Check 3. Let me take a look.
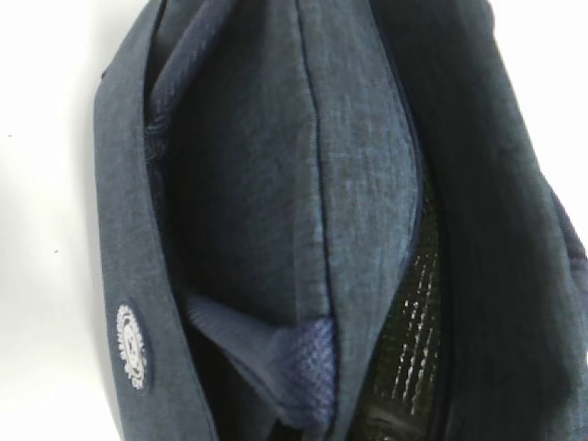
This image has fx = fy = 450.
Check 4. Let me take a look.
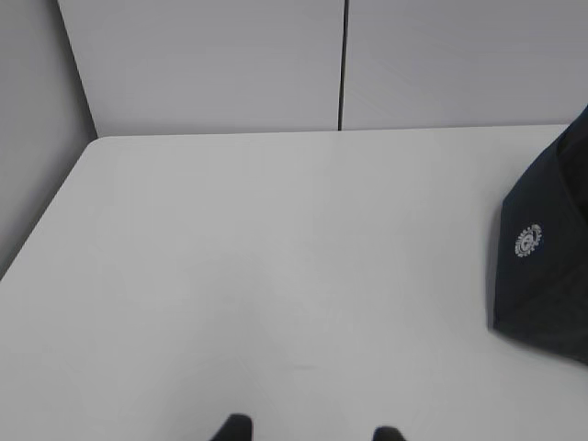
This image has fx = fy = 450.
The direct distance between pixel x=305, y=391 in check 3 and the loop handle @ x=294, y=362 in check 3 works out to 0.005 m.
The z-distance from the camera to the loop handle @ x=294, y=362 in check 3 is 0.083 m.
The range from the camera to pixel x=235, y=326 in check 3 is 0.108 m.
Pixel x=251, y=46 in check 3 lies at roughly 0.108 m from the camera.
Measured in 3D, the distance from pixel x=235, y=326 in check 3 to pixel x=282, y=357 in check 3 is 0.026 m.
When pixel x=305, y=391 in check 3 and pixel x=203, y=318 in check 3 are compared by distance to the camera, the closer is pixel x=305, y=391 in check 3.
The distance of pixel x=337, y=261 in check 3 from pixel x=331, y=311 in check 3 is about 0.009 m.
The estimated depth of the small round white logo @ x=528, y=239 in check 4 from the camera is 0.386 m.
